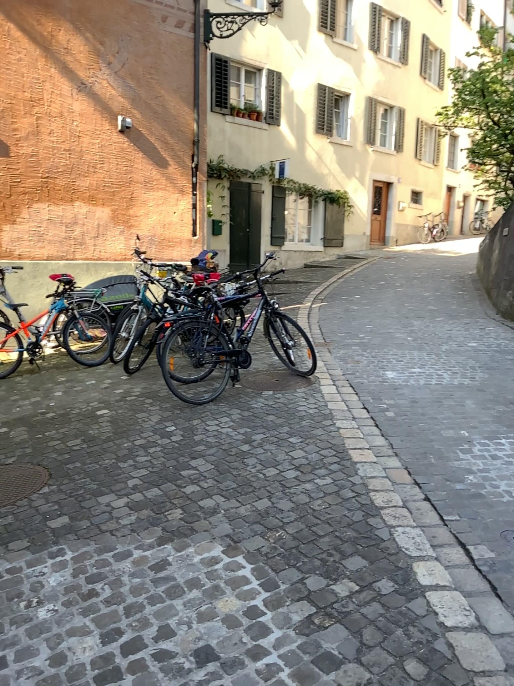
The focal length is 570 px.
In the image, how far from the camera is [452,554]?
8.25 feet

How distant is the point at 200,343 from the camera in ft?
15.9

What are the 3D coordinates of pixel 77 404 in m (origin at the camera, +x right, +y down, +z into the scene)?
(-1.54, 0.54, 4.88)

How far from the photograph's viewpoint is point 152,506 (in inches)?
120

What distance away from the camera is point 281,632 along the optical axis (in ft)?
6.74

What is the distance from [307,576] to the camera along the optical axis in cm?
236

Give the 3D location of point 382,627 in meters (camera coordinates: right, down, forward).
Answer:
(0.44, 1.02, 2.04)

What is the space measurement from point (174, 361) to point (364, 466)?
1970 millimetres

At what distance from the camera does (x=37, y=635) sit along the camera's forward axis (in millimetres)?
2131

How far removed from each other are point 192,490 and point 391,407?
6.53 feet

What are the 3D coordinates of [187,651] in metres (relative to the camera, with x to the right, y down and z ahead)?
(-0.25, 1.07, 1.99)

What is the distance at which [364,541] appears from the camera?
8.52ft

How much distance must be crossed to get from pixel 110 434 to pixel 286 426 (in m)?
1.29

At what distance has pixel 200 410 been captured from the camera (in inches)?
181

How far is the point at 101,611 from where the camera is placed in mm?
2227

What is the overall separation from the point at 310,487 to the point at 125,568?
110cm

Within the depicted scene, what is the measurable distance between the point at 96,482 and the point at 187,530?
871mm

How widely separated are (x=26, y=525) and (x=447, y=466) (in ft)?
7.86
